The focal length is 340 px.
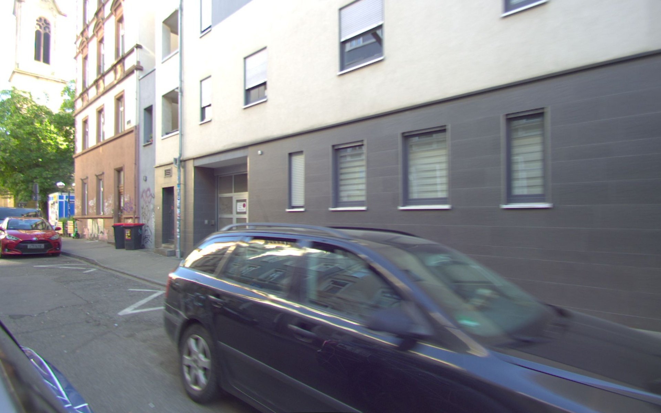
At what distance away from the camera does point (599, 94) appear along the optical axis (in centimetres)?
442

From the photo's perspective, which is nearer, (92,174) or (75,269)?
(75,269)

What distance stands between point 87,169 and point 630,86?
23.7 metres

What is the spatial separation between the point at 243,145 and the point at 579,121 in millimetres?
7524

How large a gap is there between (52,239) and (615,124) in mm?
16478

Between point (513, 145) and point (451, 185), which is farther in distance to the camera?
point (451, 185)

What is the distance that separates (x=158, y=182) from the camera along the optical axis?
13.3m

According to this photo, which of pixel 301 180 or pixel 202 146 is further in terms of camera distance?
pixel 202 146

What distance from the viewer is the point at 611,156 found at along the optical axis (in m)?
4.34

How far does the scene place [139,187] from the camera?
14.8 meters

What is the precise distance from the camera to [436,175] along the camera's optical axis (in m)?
6.24

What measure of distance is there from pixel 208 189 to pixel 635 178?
11009 mm

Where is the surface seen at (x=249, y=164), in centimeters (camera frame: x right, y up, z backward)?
(-236, 125, -1072)

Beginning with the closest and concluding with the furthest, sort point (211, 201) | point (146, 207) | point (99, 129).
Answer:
point (211, 201), point (146, 207), point (99, 129)

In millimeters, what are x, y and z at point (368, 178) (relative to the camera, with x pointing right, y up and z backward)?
(894, 540, -7169)

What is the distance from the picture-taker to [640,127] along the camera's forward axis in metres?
4.21

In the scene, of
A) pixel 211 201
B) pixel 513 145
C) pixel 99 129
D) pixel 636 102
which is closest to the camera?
pixel 636 102

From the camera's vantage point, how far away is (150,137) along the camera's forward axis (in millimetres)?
14352

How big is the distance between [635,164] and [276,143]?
269 inches

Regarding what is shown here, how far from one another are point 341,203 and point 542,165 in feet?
12.2

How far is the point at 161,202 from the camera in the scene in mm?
13168

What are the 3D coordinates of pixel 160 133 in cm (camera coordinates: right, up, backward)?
(-639, 271, -1335)

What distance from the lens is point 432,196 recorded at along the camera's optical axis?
631 cm
